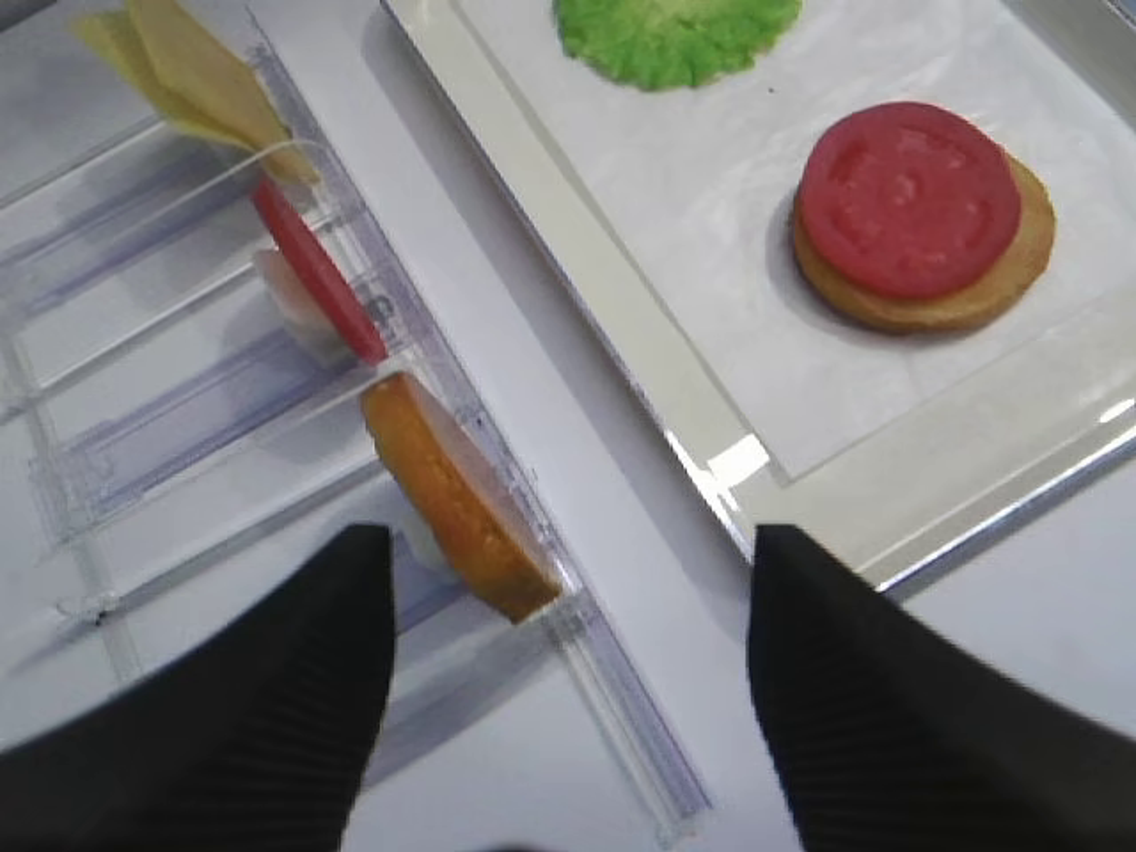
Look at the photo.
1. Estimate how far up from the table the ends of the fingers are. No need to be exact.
I'd estimate 22 centimeters.
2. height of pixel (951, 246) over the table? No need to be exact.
Its height is 2 centimeters.
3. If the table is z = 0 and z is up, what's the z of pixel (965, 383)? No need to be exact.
Its height is 0 centimeters.
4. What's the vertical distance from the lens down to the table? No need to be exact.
The camera is at 34 centimeters.
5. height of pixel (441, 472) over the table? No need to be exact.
Its height is 10 centimeters.
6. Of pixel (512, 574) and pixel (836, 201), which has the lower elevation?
It's pixel (836, 201).
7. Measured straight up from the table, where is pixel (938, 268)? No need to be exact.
Its height is 2 centimeters.
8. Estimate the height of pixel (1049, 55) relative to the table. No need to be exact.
It's 0 centimeters up.
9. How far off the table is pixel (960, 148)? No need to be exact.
It's 2 centimeters up.
